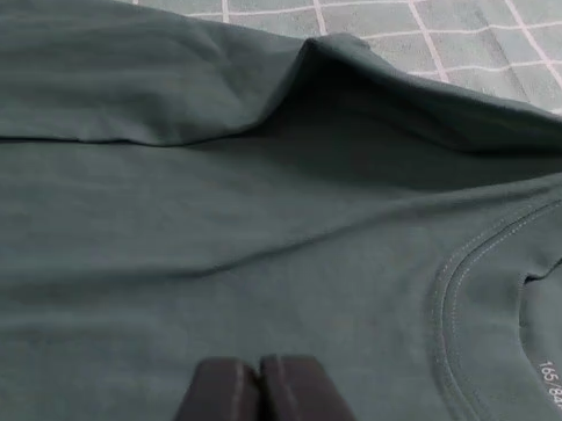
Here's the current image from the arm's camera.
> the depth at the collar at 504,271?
The estimated depth of the collar at 504,271 from the camera is 37.0 cm.
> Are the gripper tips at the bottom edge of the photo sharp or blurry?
Blurry
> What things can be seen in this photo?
A dark green garment, a pale checked cloth under it and a pair of dark gripper tips.
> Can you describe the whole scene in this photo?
A dark grey-green garment, which looks like a T-shirt, is spread out with some folds and wrinkles, and part of its neckline shows at the right. Beneath it, a pale cloth with a grid of light lines is visible along the top. The dark tips of a gripper poke in at the bottom edge.
